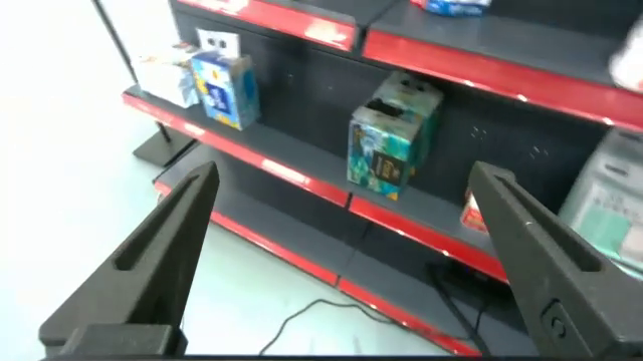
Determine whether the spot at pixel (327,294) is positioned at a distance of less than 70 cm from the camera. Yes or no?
no
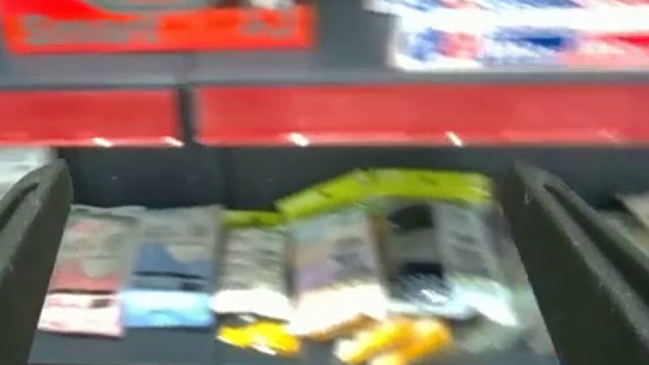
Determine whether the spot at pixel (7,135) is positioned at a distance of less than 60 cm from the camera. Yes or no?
yes
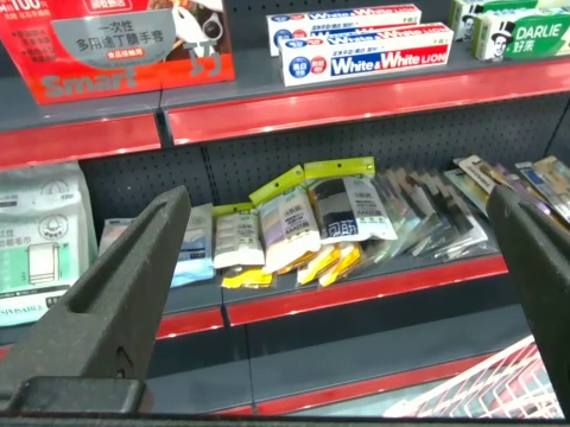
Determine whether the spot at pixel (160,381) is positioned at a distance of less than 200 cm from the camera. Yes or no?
yes
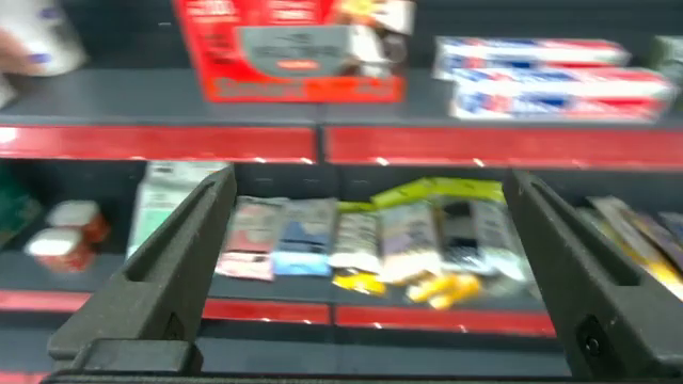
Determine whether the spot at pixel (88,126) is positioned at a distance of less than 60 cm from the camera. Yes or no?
yes
